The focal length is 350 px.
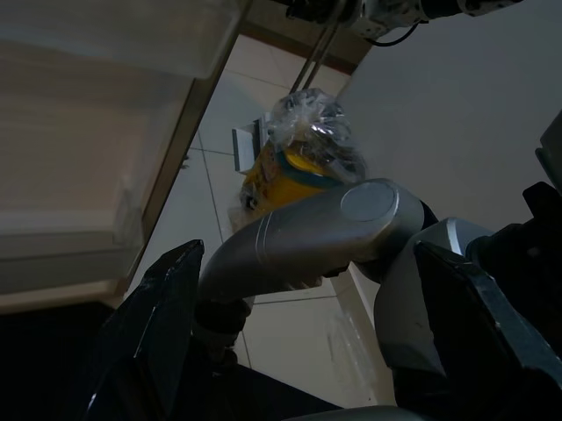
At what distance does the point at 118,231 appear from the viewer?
484mm

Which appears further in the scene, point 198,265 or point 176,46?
point 176,46

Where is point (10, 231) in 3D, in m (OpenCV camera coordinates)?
(-0.331, 0.027, 0.417)

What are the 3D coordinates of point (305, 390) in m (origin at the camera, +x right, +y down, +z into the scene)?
(0.049, 0.476, 0.920)

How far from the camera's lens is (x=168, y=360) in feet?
0.26

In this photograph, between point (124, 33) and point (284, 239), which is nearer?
point (124, 33)

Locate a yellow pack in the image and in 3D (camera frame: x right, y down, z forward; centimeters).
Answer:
(303, 150), at (4.9, -16.5, 99.7)

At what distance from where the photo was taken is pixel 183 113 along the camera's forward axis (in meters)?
0.44

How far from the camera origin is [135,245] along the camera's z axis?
0.48 metres

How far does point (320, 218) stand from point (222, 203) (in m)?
0.82

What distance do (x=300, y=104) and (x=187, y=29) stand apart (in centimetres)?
75.7

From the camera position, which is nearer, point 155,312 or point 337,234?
point 155,312

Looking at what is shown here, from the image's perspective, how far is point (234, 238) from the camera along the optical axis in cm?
45.4

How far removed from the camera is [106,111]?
1.312 feet

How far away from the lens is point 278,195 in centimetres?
102.9

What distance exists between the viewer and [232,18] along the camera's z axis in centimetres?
29.0

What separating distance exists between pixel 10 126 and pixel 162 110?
16.0 centimetres

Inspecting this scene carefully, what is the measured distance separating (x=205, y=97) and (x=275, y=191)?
595 mm
